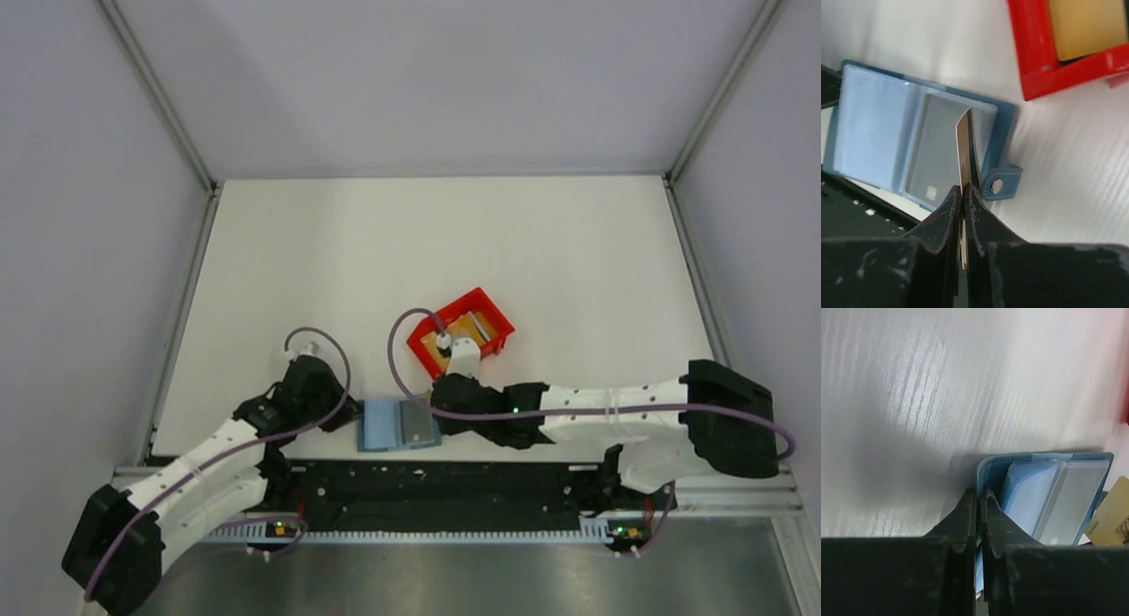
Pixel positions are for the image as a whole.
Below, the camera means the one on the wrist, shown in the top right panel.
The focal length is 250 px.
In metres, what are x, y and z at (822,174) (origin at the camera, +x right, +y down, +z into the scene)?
(-0.160, 0.022, 0.258)

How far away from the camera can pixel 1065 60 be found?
5.73 inches

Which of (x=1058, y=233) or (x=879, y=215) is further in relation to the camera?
(x=879, y=215)

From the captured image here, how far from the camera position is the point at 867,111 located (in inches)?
8.19

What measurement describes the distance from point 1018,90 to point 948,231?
0.133 metres

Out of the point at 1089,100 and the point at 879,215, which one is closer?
the point at 1089,100

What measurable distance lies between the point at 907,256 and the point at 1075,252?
0.072 ft

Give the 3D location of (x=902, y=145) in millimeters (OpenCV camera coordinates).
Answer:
(-61, -7, 210)

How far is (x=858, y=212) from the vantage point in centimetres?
24.6

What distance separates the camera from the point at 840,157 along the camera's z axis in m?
0.223

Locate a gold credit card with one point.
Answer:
[966, 151]

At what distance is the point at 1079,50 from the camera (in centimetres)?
14.2

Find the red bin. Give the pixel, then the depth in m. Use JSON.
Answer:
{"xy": [1073, 77], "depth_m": 0.117}

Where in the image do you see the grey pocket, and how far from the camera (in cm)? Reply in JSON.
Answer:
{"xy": [935, 144], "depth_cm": 20.5}

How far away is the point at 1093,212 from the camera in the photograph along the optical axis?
181 mm

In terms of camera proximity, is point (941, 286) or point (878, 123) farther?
point (878, 123)

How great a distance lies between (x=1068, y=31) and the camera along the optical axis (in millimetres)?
142

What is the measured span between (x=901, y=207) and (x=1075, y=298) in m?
0.220

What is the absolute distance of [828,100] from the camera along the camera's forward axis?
0.659 feet

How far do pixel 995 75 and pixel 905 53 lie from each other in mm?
80
